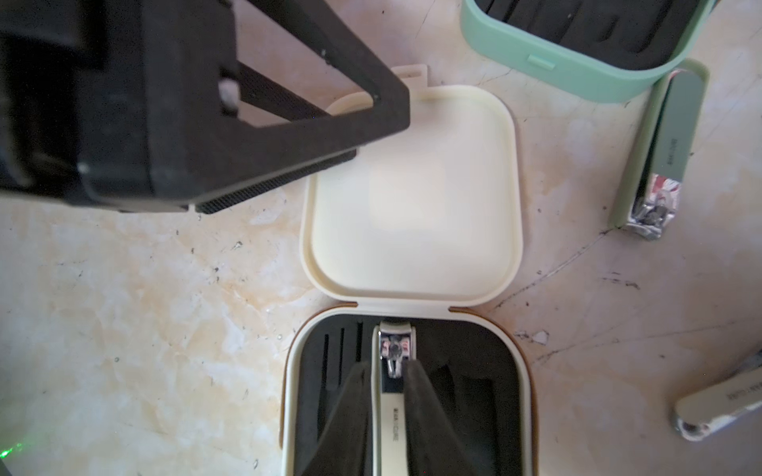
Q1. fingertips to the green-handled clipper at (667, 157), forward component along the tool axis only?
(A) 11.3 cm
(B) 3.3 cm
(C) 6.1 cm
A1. C

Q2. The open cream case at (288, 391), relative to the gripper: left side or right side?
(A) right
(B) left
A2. B

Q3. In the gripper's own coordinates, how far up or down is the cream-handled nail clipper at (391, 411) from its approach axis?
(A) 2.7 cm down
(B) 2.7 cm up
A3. A

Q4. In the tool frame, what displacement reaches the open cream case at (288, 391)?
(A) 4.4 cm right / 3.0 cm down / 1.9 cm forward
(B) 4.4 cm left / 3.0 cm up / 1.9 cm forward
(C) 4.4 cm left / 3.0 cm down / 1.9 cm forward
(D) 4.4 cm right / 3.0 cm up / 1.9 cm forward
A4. C

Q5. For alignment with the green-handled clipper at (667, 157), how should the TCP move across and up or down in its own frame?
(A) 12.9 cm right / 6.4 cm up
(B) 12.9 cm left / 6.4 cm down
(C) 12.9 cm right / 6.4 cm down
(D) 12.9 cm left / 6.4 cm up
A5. A

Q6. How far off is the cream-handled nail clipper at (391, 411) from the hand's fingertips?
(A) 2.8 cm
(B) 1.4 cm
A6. A

